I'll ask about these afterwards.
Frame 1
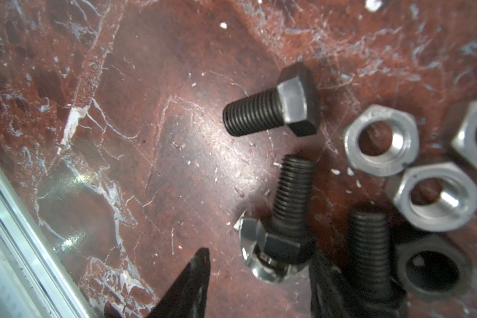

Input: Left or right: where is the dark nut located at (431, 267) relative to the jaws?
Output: Right.
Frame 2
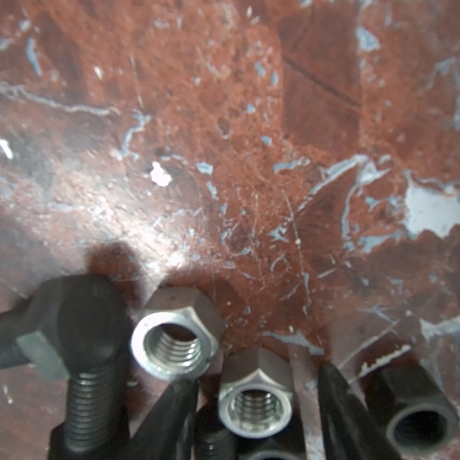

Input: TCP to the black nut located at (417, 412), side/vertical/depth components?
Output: Right: 55 mm / down: 6 mm / back: 8 mm.
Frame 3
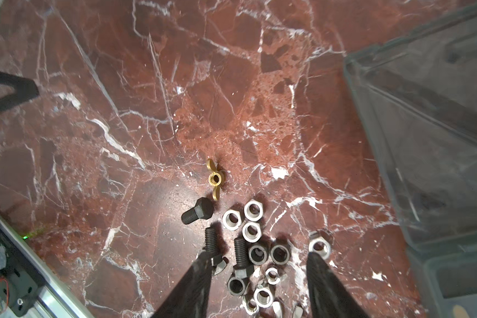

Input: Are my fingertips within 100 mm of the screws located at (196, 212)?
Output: No.
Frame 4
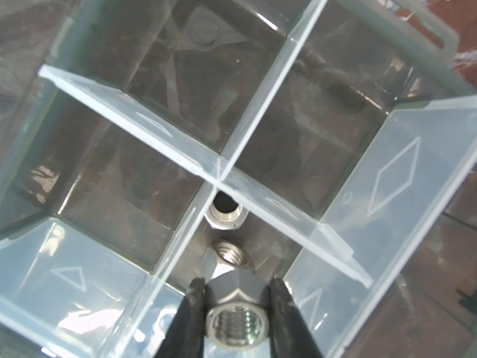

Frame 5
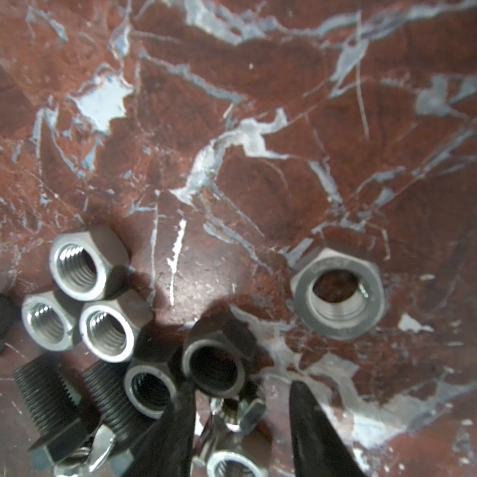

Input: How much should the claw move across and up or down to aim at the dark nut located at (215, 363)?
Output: Left: 8 mm / up: 7 mm.
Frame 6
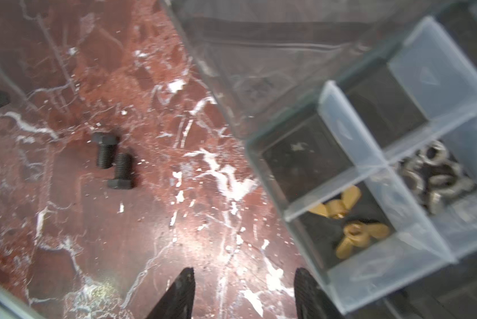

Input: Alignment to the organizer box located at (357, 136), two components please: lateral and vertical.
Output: Right: 82 mm / up: 45 mm.
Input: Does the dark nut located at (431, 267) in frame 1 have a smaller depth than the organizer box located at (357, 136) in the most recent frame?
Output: Yes.
